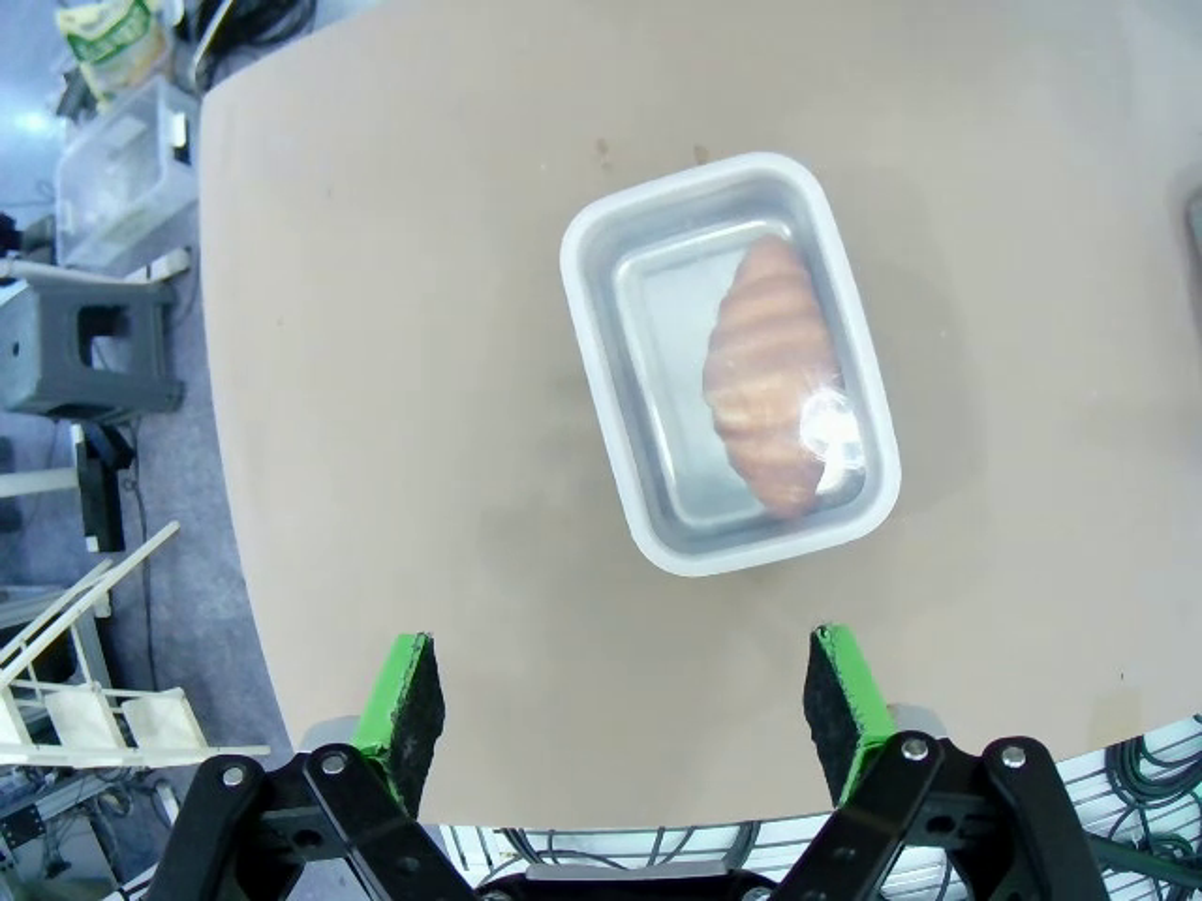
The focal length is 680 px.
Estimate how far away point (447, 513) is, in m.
0.418
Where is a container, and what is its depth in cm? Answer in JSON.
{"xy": [652, 254], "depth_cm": 37.0}
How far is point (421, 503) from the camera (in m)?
0.422
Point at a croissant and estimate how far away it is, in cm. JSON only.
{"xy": [770, 357], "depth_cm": 32.3}
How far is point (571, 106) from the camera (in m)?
0.378
